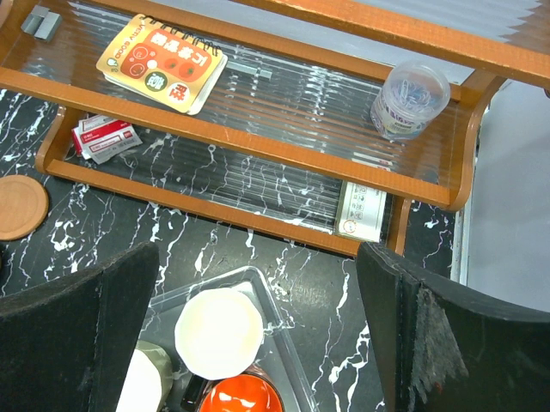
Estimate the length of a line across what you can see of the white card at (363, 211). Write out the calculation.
Physical size ≈ 6.2 cm
Endpoints: (337, 208), (383, 215)
Apparent size = √((383 − 337)² + (215 − 208)²) = 47 px
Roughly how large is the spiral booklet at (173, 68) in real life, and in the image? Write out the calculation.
Physical size ≈ 11.2 cm
Endpoints: (112, 41), (213, 87)
Apparent size = √((213 − 112)² + (87 − 41)²) = 111 px
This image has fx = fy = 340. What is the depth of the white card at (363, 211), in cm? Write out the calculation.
Distance from the camera = focal length × physical size ÷ apparent size = 340 × 6.2 ÷ 47 = 44.9 cm
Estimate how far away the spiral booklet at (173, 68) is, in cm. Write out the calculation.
Distance from the camera = focal length × physical size ÷ apparent size = 340 × 11.2 ÷ 111 = 34.3 cm
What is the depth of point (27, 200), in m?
0.445
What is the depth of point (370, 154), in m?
0.347
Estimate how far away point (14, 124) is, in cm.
48.1
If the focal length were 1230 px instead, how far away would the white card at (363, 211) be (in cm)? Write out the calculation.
Distance from the camera = focal length × physical size ÷ apparent size = 1230 × 6.2 ÷ 47 = 162.3 cm
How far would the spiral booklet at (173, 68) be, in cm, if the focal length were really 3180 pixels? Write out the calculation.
Distance from the camera = focal length × physical size ÷ apparent size = 3180 × 11.2 ÷ 111 = 320.9 cm
